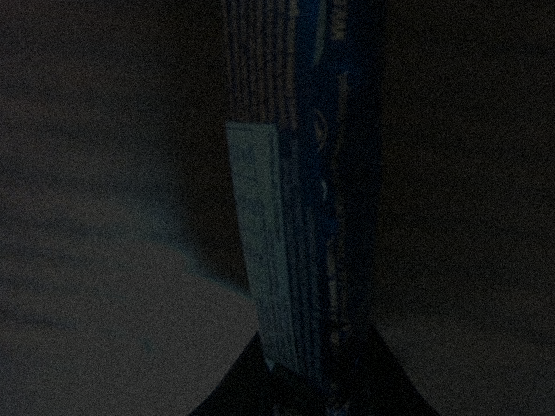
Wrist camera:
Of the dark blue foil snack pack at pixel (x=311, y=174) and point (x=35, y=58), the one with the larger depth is point (x=35, y=58).
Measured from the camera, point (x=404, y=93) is 0.078 metres away.
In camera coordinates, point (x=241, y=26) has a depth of 0.050 metres.
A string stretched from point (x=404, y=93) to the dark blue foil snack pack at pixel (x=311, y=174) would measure 0.039 metres.
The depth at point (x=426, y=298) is 0.098 metres.
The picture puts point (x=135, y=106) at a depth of 0.084 metres.
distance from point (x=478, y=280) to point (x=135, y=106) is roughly 0.094 metres
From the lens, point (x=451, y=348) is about 0.104 metres away.
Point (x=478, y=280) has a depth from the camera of 0.095 metres.
